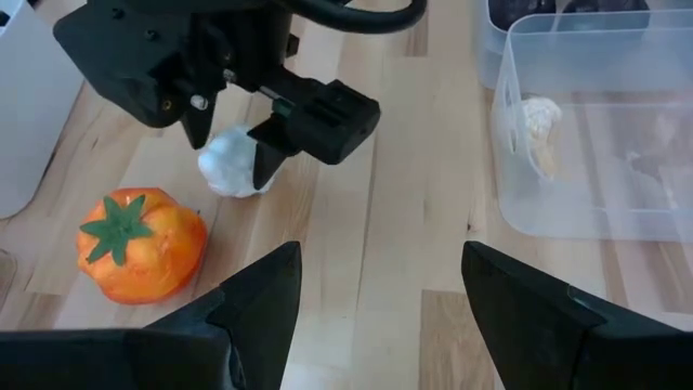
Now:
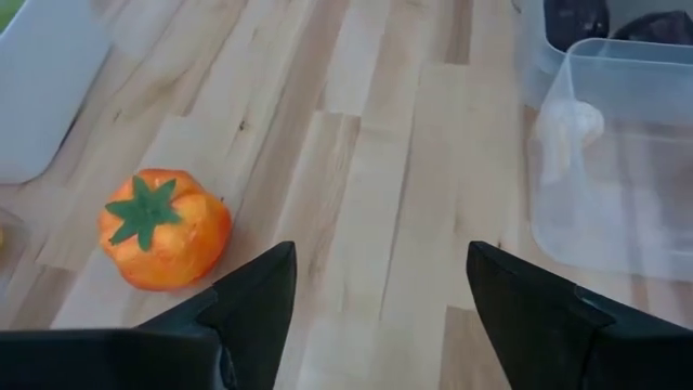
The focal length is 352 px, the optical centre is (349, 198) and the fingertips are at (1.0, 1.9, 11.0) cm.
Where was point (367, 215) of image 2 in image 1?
[338, 211]
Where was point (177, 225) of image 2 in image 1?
[149, 238]
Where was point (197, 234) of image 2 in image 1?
[169, 245]
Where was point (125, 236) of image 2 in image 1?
[100, 254]
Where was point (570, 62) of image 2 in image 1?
[511, 41]
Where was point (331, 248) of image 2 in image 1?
[306, 247]
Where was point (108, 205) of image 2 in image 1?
[83, 226]
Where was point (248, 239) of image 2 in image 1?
[226, 246]
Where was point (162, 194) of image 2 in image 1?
[133, 211]
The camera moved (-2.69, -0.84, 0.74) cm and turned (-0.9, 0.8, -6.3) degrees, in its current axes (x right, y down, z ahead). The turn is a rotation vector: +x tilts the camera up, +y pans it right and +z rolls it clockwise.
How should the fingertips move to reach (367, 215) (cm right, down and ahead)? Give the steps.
Same point in image 1: (338, 211)
Lens distortion: small
Corrected for the turn = (338, 211) rotated by (0.9, -0.8, 6.3) degrees = (332, 204)
Parallax in x = 332 - 367 = -35 px
Pixels from centre = 332 - 349 = -17 px
Depth = (focal length * move right - pixels from centre * move ahead) / parallax = (352 * (-2.69) - (-17) * 0.74) / (-35) = (-946.88 - (-12.58)) / (-35) = -934.3 / (-35) = 26.7 cm
Right of the camera = (x - centre x) * depth / focal length = (367 - 349) * 26.7 / 352 = 1.4 cm
Down from the camera = (y - centre y) * depth / focal length = (215 - 198) * 26.7 / 352 = 1.3 cm
From the fingertips = (right, down, depth) - fingertips = (1.4, 1.3, 26.7) - (1.0, 1.9, 11.0) = (0.4, -0.6, 15.7) cm
Between the fingers? no
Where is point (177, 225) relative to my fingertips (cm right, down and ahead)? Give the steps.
Same point in image 1: (149, 238)
Lens distortion: small
Corrected for the turn = (149, 238) rotated by (0.9, -0.8, 6.3) degrees = (140, 210)
Parallax in x = 140 - 177 = -37 px
Pixels from centre = 140 - 349 = -209 px
Depth = (focal length * move right - pixels from centre * move ahead) / parallax = (352 * (-2.69) - (-209) * 0.74) / (-37) = (-946.88 - (-154.66)) / (-37) = -792.22 / (-37) = 21.4 cm
Right of the camera = (x - centre x) * depth / focal length = (177 - 349) * 21.4 / 352 = -10.5 cm
Down from the camera = (y - centre y) * depth / focal length = (225 - 198) * 21.4 / 352 = 1.6 cm
From the fingertips = (right, down, depth) - fingertips = (-10.5, 1.6, 21.4) - (1.0, 1.9, 11.0) = (-11.5, -0.3, 10.4) cm
Between the fingers? no
